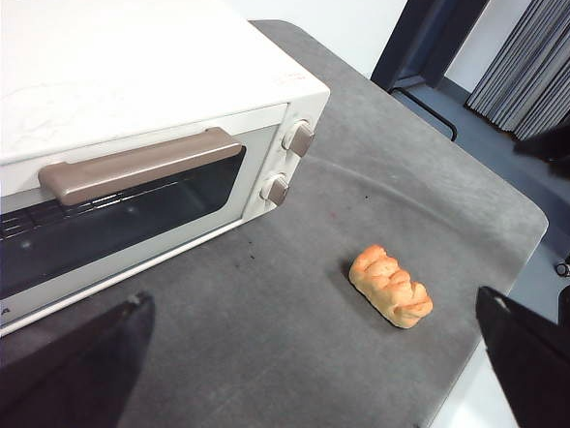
forward gap from the jaw tips along the tool axis to the golden-orange bread at (390,286) = 13.5 inches
gripper lateral delta to the golden-orange bread at (390,286) = Right by 3.4 inches
